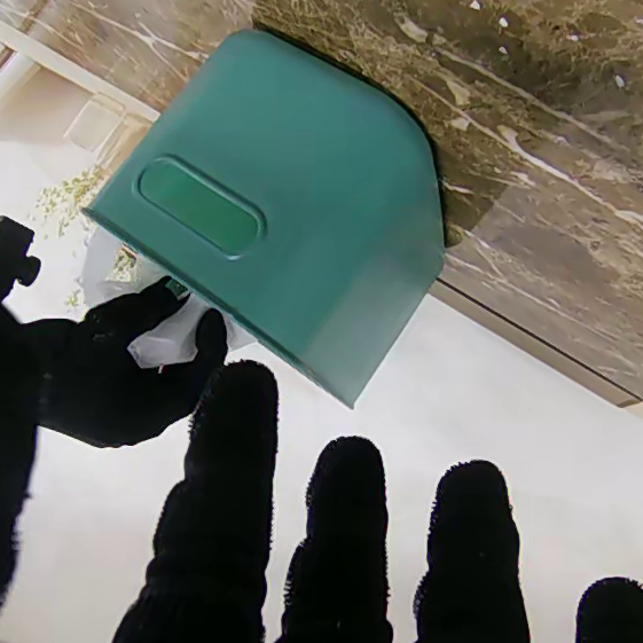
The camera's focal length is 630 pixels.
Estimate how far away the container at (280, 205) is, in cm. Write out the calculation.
Actual size: about 14.2 cm
Edges: (219, 306), (378, 87)
Size in pixels = sqrt((378 - 219)^2 + (306 - 87)^2) = 271 px
Depth = focal length * actual size / size in pixels = 630 * 14.2 / 271 = 33.0 cm
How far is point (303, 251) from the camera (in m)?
0.32
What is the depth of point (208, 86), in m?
0.35
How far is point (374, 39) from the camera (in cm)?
29.4
